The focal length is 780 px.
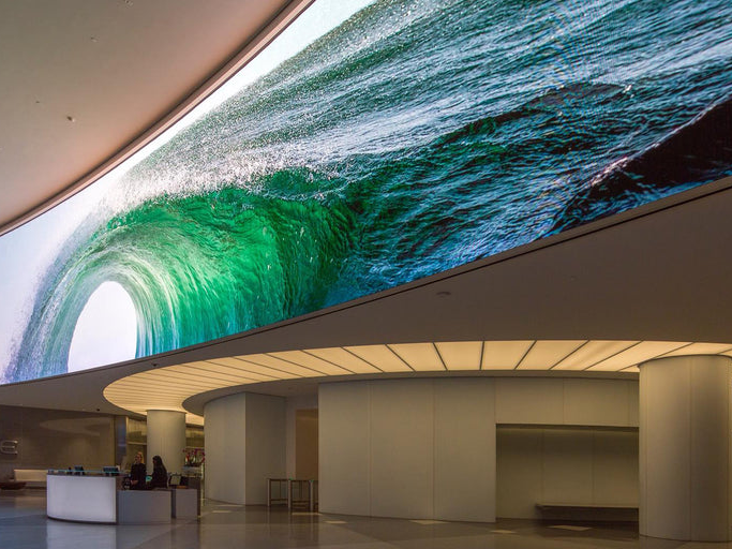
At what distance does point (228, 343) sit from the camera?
1289cm

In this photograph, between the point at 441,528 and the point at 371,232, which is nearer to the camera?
the point at 371,232

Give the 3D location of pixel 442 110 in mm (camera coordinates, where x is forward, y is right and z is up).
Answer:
(8075, 789, 1697)

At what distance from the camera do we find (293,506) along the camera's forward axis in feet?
66.9

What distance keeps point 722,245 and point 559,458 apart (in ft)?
40.9

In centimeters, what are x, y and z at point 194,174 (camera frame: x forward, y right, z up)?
(1315, -291, 170)

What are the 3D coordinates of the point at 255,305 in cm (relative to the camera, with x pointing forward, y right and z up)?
(1143, -163, -45)

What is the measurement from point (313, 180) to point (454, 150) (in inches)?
109

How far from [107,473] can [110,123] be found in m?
6.65

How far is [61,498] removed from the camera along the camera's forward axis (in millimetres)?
15407

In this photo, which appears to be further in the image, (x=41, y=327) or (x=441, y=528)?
(x=41, y=327)

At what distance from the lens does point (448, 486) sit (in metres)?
16.8

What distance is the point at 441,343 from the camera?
42.2 ft

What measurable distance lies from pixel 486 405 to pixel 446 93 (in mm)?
10241

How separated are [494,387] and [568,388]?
5.45 feet

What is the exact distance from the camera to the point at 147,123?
13.6m

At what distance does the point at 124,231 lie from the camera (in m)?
15.6

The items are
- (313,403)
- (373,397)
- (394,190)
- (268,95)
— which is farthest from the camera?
(313,403)

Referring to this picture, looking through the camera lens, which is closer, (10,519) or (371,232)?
(371,232)

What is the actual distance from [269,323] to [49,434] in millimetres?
26782

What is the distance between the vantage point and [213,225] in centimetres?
1289

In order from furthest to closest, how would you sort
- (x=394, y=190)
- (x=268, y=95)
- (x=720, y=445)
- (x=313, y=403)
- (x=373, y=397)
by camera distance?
(x=313, y=403)
(x=373, y=397)
(x=720, y=445)
(x=268, y=95)
(x=394, y=190)

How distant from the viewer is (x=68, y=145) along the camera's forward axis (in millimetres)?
14052
